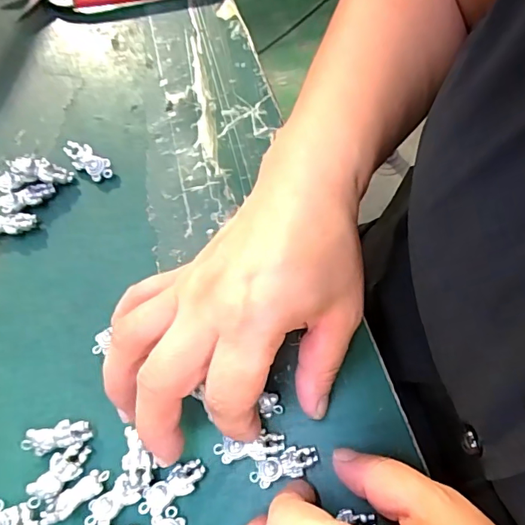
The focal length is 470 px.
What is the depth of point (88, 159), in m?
0.274
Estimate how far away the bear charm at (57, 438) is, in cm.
22.7
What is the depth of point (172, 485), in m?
0.216
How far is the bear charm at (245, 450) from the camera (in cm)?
22.5
